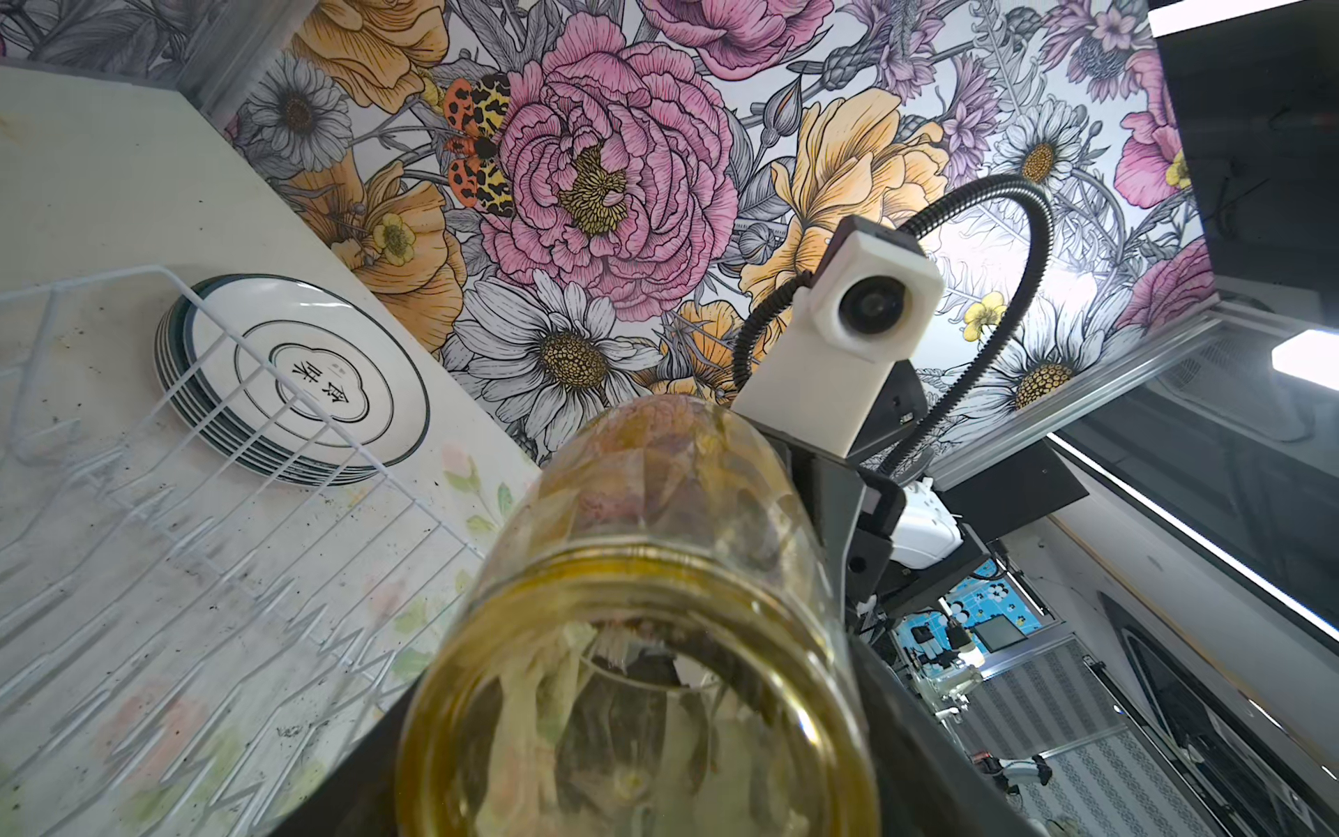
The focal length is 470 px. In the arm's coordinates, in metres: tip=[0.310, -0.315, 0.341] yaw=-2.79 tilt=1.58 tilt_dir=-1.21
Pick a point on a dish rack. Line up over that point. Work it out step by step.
Dish rack: at (225, 608)
Going straight down, the gripper lands: below the image
Error right in the image ≈ -0.050 m
Error up in the image ≈ 0.169 m
Image right, in the arm's axes = (cos(yaw), sin(yaw)) = (cos(-2.79), sin(-2.79)) = (-0.939, -0.344)
Image up, in the arm's axes = (-sin(yaw), cos(yaw)) = (0.344, -0.939)
Move = error right × image right + error up × image up = -0.050 × (-0.939, -0.344) + 0.169 × (0.344, -0.939) = (0.105, -0.141) m
New position = tip + move = (0.310, -0.315) + (0.105, -0.141) = (0.415, -0.456) m
Distance to move = √(0.105² + (-0.141)²) = 0.176 m
Lined up to begin with (within 0.02 m)? 0.176 ≥ 0.02, so no
